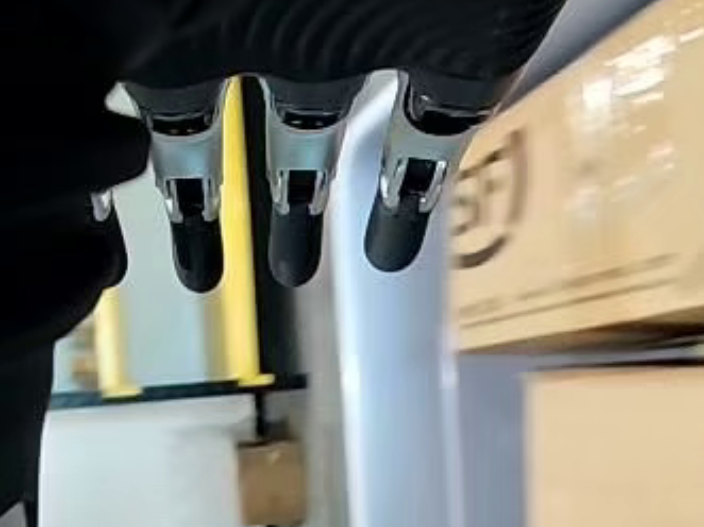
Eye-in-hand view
viewer distance to the spot at (622,213): 0.298 metres.
the spot at (396,398) vs the spot at (575,141) closest: The spot at (575,141).
the spot at (637,294) depth: 0.288 metres.
the spot at (381,404) vs the spot at (162,92) nearer: The spot at (162,92).
depth at the spot at (307,164): 0.158 metres.
measured distance the spot at (162,92) to the spot at (307,164): 0.044 metres.
